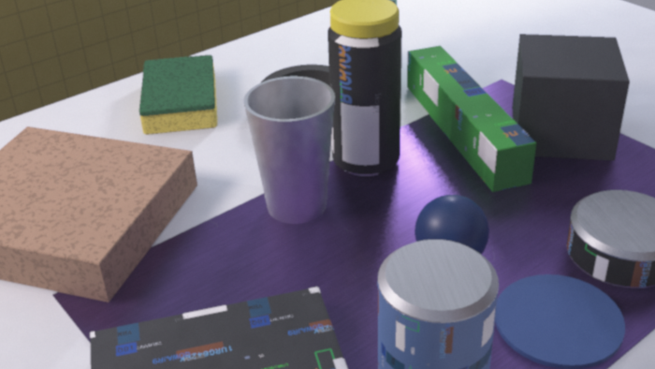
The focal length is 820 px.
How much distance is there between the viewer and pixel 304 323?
22.28 inches

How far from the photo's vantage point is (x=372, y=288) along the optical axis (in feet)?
2.028

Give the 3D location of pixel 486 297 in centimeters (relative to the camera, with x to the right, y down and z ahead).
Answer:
(8.4, 6.0, 43.2)

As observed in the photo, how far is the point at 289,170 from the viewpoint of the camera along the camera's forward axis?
2.128 feet

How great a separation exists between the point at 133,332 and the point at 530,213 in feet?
1.103

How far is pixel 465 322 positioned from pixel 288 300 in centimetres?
18.8

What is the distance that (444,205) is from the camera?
607 millimetres

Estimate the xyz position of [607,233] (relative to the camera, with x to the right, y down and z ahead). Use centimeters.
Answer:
(20.9, 3.7, 60.6)

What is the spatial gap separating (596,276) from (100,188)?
1.305 feet

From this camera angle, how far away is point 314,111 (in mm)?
681

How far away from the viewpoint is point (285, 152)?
636mm

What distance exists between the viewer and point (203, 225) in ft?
2.264

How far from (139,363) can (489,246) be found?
0.934ft

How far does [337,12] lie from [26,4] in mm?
478

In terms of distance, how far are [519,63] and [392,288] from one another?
389 millimetres

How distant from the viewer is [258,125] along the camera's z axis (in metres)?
0.630

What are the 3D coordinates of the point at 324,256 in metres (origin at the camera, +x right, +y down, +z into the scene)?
(-0.003, 0.057, 0.651)

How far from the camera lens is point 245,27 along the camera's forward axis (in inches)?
46.67
